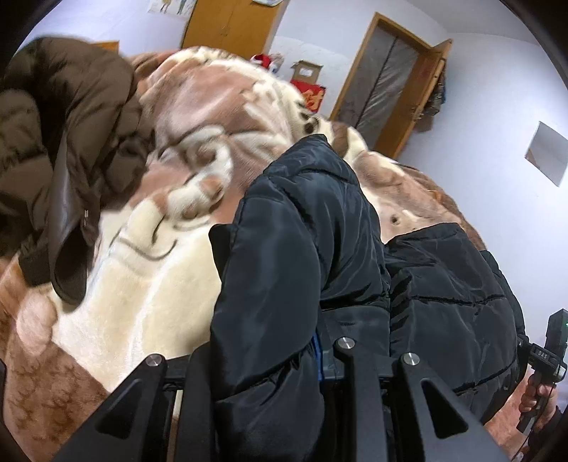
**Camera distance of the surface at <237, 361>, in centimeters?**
Maybe 7.0 cm.

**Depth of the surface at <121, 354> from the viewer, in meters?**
It's roughly 0.176 m from the lens.

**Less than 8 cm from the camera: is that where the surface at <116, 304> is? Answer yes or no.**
No.

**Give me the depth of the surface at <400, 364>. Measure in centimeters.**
Maybe 6.2 cm.

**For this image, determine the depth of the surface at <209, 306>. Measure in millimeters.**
262 mm from the camera.

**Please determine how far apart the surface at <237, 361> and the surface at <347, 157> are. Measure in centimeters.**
66.2 cm or so.

